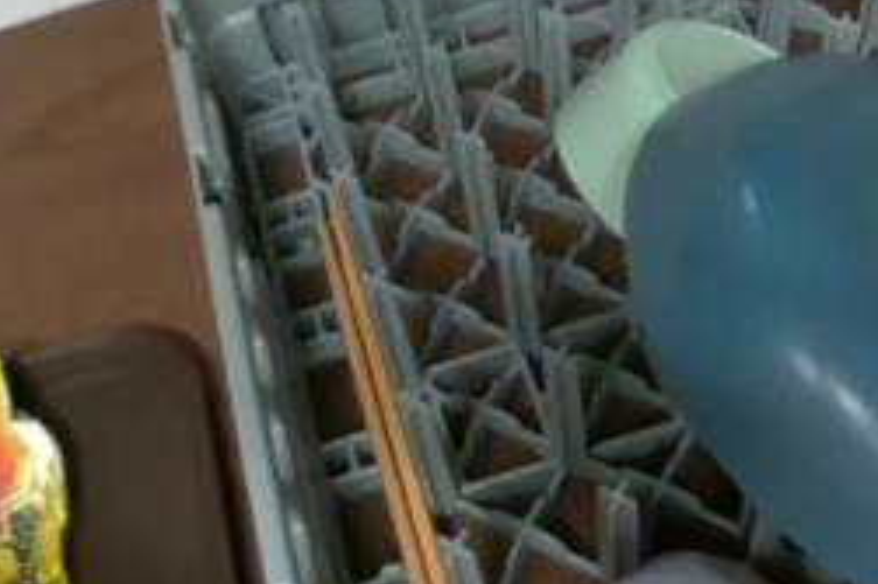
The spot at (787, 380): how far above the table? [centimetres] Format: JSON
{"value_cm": 13.9}

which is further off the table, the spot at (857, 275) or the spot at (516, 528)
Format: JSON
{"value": "spot at (857, 275)"}

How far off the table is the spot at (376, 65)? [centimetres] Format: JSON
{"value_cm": 1.5}

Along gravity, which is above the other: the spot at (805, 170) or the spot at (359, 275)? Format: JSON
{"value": "spot at (805, 170)"}

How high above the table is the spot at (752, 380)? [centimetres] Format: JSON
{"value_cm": 13.7}

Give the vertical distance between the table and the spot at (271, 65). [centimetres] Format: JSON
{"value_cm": 2.6}

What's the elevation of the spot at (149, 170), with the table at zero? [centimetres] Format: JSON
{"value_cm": 0.0}

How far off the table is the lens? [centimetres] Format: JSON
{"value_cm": 43.9}

